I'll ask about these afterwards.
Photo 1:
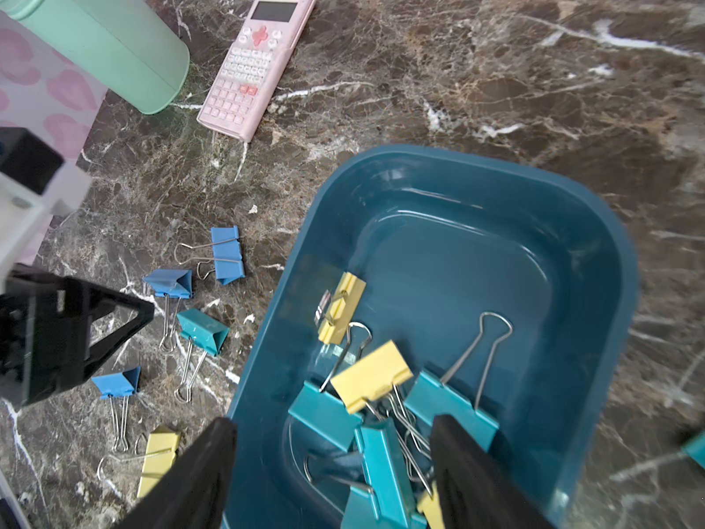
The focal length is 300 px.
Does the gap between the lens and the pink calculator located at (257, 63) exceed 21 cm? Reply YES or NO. YES
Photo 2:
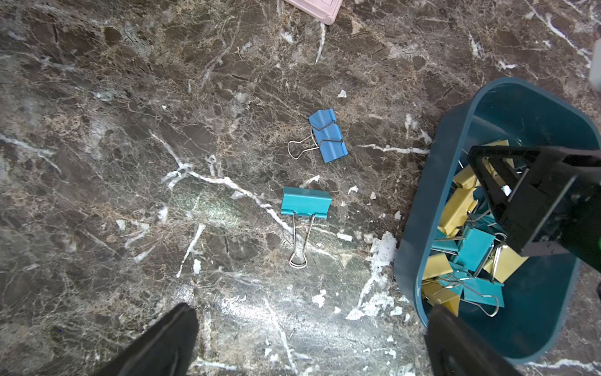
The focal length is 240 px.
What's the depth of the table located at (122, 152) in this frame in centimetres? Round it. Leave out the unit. 24
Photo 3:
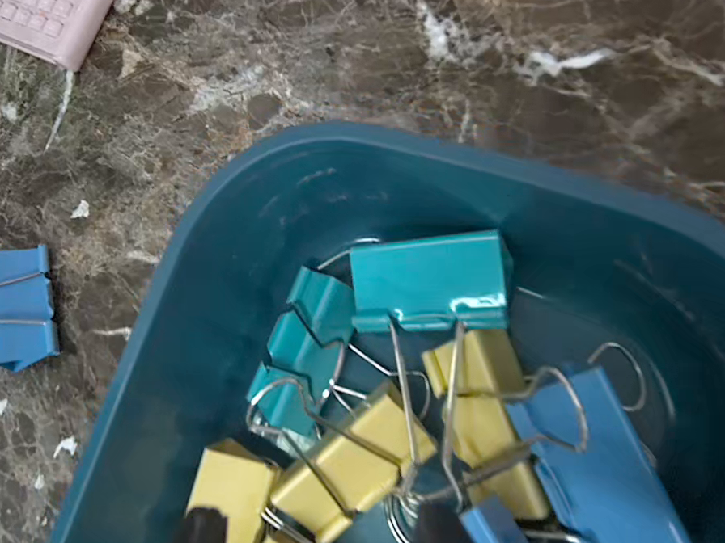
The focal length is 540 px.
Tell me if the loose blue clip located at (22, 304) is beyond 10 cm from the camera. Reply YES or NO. YES
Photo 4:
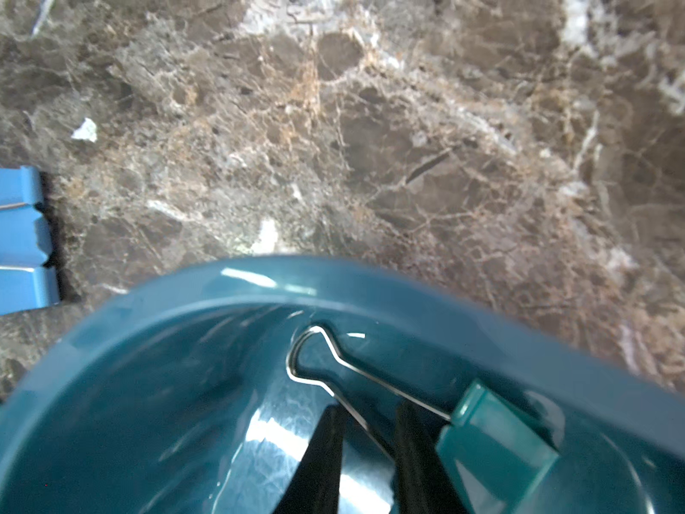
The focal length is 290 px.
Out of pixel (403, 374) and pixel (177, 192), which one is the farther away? pixel (177, 192)
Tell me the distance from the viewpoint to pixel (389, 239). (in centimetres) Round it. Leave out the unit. 10
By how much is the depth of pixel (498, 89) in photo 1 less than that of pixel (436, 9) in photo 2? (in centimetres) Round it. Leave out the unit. 4
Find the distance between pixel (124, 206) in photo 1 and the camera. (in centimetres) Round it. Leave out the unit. 37
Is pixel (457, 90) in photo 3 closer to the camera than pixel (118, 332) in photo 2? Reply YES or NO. YES
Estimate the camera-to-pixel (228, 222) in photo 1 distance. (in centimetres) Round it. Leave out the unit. 30
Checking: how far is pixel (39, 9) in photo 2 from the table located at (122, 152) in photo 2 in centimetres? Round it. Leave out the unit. 15
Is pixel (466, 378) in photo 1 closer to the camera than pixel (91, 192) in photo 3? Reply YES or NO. YES
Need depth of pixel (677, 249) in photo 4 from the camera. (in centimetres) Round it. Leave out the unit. 8
